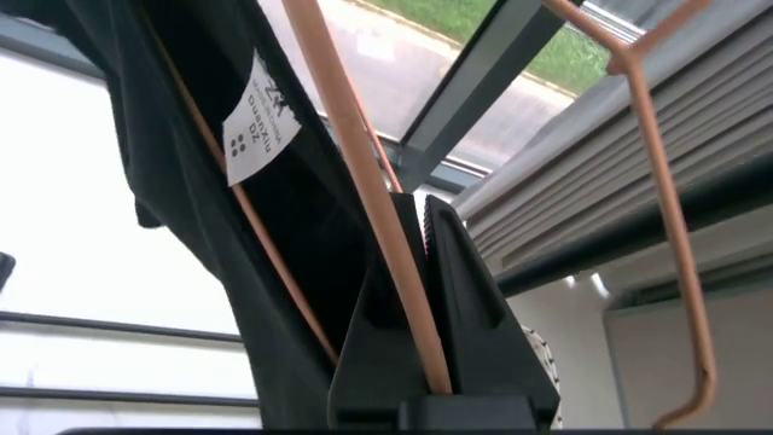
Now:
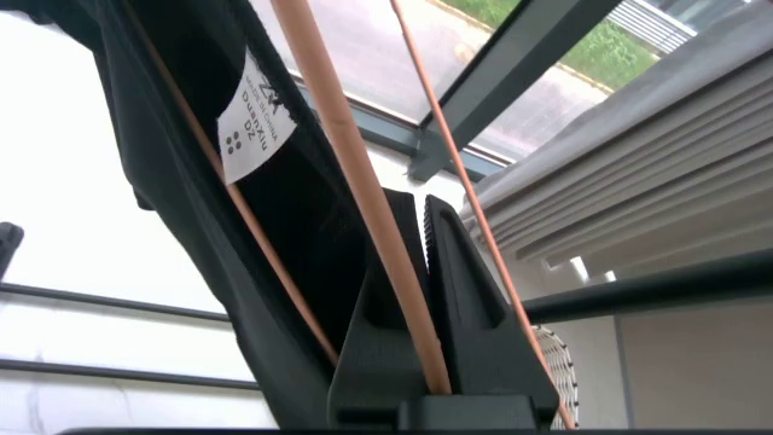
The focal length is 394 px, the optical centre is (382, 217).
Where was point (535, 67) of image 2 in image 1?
[502, 77]
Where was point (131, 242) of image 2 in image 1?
[122, 265]
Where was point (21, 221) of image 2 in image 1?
[13, 250]
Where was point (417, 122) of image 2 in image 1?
[397, 139]
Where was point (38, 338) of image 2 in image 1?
[30, 365]
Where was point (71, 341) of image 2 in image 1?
[64, 366]
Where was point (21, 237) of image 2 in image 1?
[12, 266]
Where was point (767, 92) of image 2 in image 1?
[711, 89]
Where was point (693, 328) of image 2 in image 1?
[680, 323]
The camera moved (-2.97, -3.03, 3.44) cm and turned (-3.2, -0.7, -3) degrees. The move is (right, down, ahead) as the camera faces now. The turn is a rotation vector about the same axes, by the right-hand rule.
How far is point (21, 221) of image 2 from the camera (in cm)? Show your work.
Match in image 1: (13, 250)
Lens distortion: small
Without the rotation = (13, 250) rotated by (3.2, 0.7, 3) degrees = (22, 209)
Parallax in y = 209 - 221 = -12 px
Pixels from centre = 209 - 217 = -8 px
Depth = (focal length * move down - pixels from centre * move ahead) / parallax = (394 * (-3.03) - (-8) * 3.44) / (-12) = (-1193.82 - (-27.52)) / (-12) = -1166.3 / (-12) = 97.2 cm
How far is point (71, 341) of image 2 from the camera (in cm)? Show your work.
Match in image 1: (64, 366)
Lens distortion: small
Without the rotation = (64, 366) rotated by (3.2, 0.7, 3) degrees = (71, 324)
Parallax in y = 324 - 341 = -17 px
Pixels from centre = 324 - 217 = 107 px
Depth = (focal length * move down - pixels from centre * move ahead) / parallax = (394 * (-3.03) - 107 * 3.44) / (-17) = (-1193.82 - 368.08) / (-17) = -1561.9 / (-17) = 91.9 cm
